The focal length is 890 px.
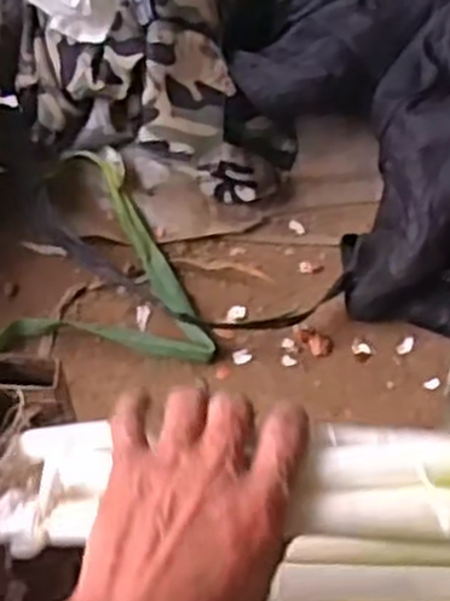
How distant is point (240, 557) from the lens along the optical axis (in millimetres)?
376

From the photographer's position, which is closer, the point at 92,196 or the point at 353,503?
the point at 353,503

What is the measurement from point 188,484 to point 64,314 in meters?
0.499

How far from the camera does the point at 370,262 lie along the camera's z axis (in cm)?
86.4

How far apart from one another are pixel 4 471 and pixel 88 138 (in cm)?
55.6

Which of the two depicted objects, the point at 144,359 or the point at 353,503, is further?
the point at 144,359

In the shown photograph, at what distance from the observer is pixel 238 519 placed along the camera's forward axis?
0.380 meters

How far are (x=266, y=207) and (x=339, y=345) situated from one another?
17.3 cm

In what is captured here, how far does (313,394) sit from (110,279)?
0.224 m

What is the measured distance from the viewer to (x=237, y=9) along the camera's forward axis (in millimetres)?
928

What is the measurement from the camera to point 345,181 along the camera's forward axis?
938 mm

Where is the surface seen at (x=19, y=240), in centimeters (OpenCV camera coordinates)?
(-21.0, -6.1, 89.9)

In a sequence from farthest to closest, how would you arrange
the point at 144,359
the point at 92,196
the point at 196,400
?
the point at 92,196
the point at 144,359
the point at 196,400

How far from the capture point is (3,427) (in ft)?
1.453

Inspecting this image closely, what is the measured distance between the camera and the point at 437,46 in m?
0.812

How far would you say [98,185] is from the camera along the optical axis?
3.072 feet

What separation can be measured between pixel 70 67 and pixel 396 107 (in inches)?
13.15

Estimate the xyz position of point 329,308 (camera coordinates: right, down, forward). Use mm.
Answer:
(101, 8, 876)

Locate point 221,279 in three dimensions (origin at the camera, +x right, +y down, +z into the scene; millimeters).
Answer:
(-3, -21, 900)

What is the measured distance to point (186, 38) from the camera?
2.791 ft

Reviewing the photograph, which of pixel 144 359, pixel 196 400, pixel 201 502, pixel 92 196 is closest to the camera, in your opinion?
pixel 201 502

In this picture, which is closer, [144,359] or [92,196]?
[144,359]

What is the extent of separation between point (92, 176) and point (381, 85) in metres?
0.308
